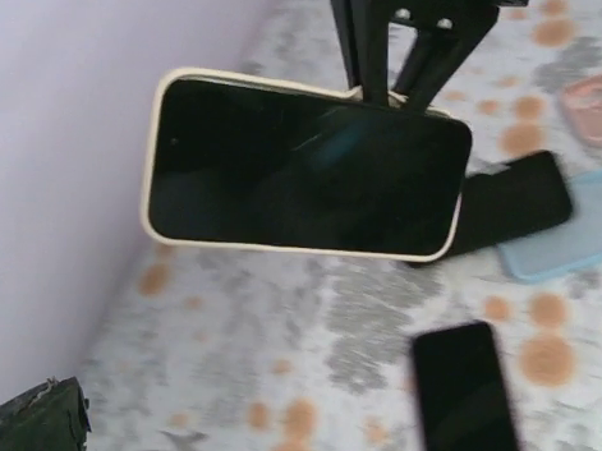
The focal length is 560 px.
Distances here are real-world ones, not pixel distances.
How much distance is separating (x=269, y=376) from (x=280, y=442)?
5.9 centimetres

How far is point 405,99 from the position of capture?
265 mm

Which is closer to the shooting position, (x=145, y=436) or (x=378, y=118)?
(x=378, y=118)

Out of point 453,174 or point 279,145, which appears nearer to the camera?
point 279,145

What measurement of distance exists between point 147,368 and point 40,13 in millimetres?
347

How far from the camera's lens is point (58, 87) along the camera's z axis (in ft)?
1.752

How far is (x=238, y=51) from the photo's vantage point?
749 mm

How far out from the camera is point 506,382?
1.346 feet

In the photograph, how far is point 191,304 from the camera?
0.575m

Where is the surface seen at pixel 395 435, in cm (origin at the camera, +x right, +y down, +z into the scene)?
(7.3, 16.1, 42.6)

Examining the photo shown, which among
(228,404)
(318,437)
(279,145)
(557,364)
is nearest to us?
(279,145)

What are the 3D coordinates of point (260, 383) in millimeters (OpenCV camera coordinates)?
(-35, 140, 496)

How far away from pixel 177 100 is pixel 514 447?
0.328 meters

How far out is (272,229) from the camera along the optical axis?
24.9 cm

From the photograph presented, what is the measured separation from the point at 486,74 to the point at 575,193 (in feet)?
0.587

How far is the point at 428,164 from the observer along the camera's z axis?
0.863 feet

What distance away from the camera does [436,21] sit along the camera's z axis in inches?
9.28

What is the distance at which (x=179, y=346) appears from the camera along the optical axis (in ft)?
1.816

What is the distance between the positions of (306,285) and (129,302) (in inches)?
8.19

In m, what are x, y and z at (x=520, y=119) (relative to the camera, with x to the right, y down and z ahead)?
(0.217, -0.104, 0.529)

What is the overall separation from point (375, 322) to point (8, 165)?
352mm

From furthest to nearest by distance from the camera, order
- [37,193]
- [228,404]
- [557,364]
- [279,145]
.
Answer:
[37,193] > [228,404] > [557,364] > [279,145]

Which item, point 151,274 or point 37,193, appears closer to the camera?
point 37,193
